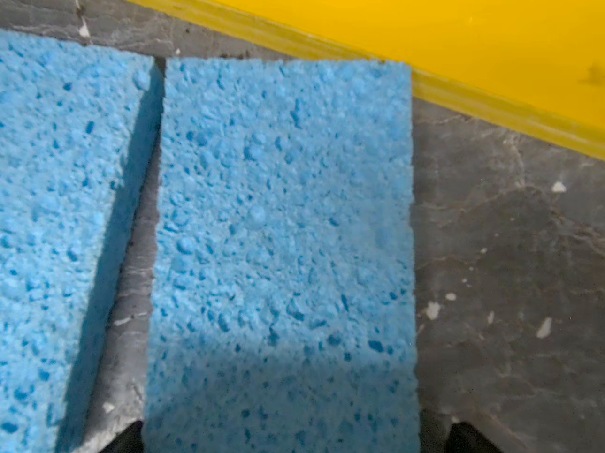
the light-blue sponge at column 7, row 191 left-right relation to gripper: Left.
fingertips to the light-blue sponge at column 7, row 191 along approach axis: 0.03m.
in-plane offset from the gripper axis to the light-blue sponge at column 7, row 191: 0.09m to the left, 0.06m up.
